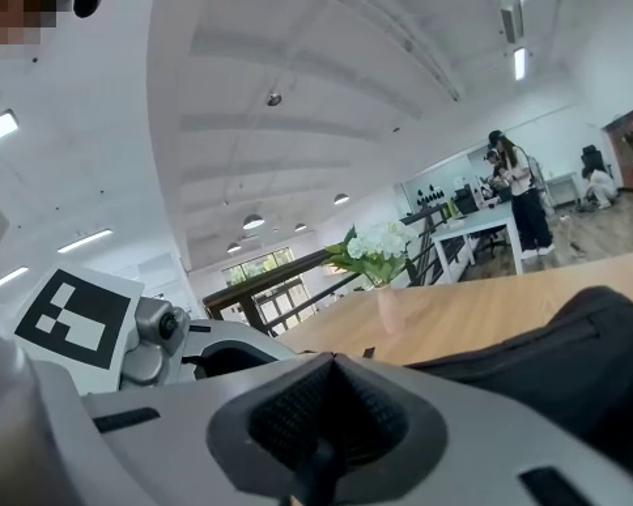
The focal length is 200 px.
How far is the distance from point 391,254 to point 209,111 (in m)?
3.707

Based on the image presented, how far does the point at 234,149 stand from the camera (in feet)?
12.330

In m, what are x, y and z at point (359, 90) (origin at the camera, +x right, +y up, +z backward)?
(0.762, 3.150, -3.147)

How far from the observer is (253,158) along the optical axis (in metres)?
4.312

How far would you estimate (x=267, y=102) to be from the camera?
6.612ft

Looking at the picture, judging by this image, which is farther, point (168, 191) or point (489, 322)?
point (168, 191)

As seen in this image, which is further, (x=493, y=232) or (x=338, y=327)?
(x=493, y=232)

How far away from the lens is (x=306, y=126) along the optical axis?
152.57 inches

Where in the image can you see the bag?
[594,360]

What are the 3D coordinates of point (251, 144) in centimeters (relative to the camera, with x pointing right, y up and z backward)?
(-139.0, 228.8, -382.1)

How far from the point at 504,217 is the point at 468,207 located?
5.636ft

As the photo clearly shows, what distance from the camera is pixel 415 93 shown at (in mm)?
3428

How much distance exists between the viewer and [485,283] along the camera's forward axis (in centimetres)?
44.9

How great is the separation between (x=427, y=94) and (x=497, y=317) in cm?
545.5

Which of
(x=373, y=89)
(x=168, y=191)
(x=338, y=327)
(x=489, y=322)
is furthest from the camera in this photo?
(x=373, y=89)

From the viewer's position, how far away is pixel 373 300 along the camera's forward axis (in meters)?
0.755

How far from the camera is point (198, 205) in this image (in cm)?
487.6

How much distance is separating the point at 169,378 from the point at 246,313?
2.771 ft
